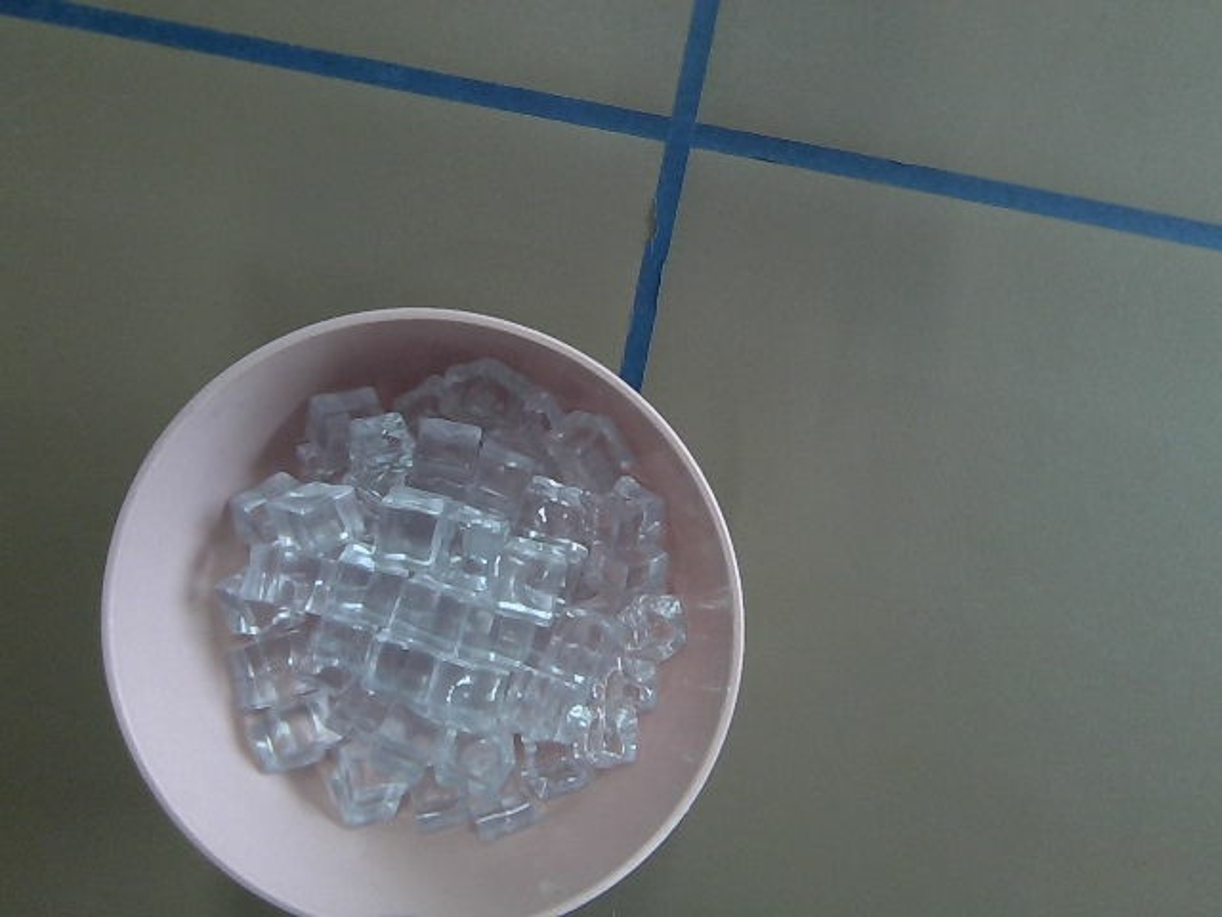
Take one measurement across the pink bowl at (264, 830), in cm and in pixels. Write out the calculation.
Real size ≈ 20.1 cm
Edge pixels: (104, 613), (741, 613)
Size in the image = 741 - 104 = 637 px
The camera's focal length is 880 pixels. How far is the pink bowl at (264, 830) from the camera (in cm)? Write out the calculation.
Depth = focal length * real size / size in the image = 880 * 20.1 / 637 = 27.8 cm
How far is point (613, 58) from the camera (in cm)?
36.1
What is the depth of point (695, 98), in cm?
36.1
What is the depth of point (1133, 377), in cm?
36.5
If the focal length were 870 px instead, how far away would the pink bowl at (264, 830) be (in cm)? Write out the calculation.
Depth = focal length * real size / size in the image = 870 * 20.1 / 637 = 27.5 cm
